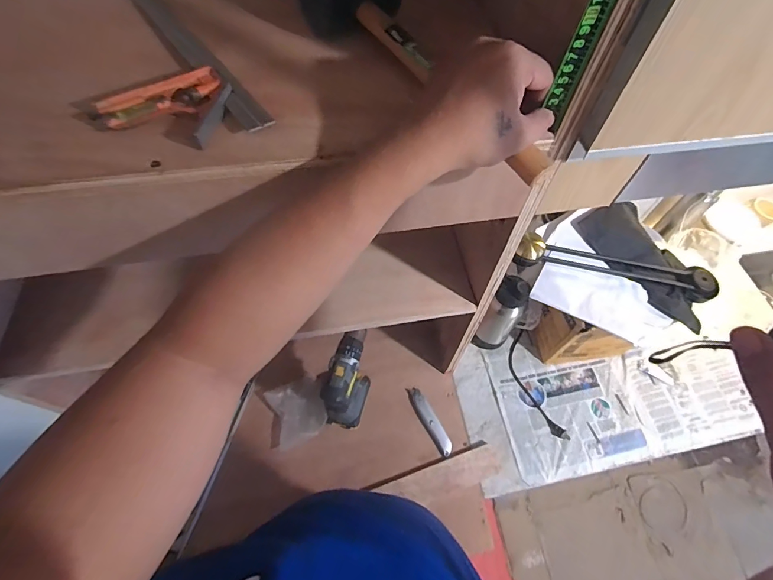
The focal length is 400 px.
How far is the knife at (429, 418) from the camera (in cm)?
88.0
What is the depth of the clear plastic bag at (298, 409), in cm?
86.7
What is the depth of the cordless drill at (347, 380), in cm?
80.9
